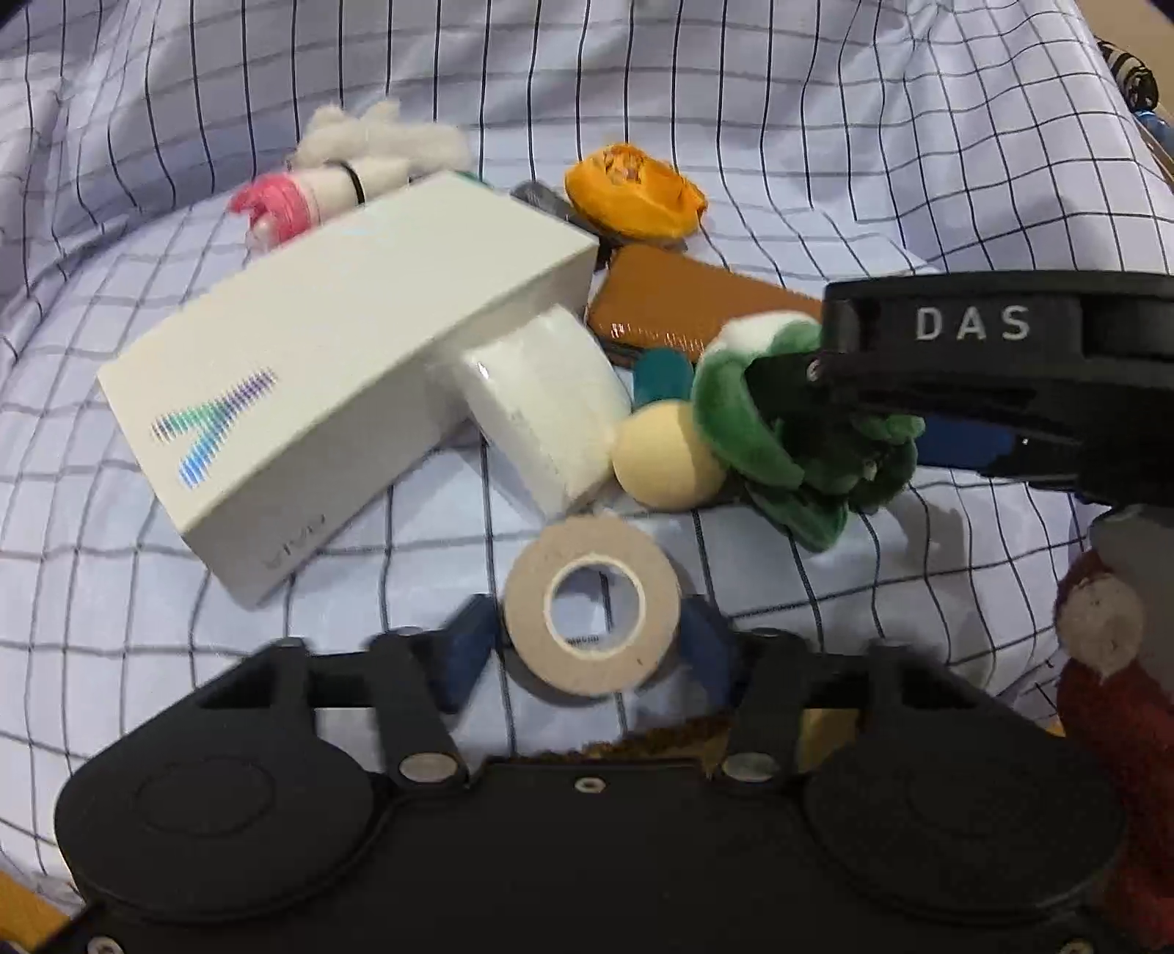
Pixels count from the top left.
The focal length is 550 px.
- If air were blown at the white box @ (x=291, y=392) from the photo's middle outward, which way would the white box @ (x=291, y=392) be pushed, right or left?
- Left
- The white box @ (x=291, y=392) gets reached by a sideways scan starting at the image centre if the scan goes which way, left or right?
- Left
